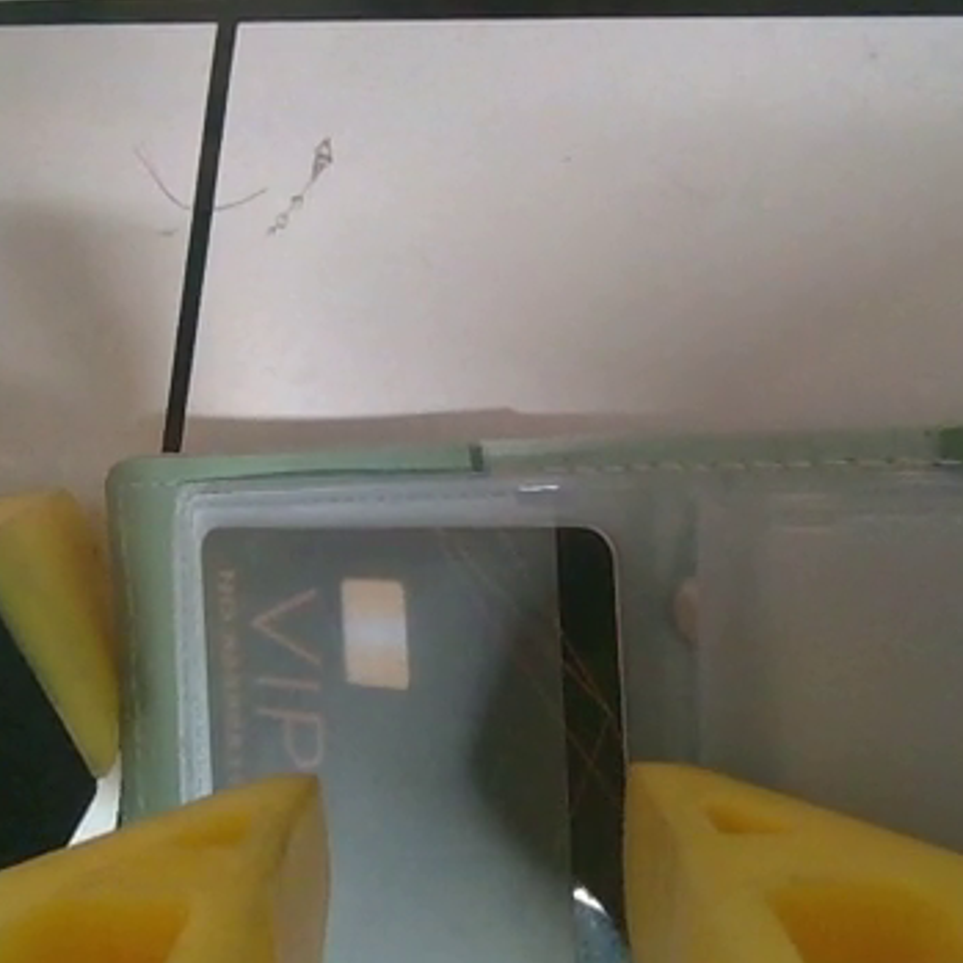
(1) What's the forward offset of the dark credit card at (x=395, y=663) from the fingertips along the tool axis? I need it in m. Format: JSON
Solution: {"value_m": 0.024}
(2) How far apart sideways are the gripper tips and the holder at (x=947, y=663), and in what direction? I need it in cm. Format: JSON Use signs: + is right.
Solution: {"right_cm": 3.7}
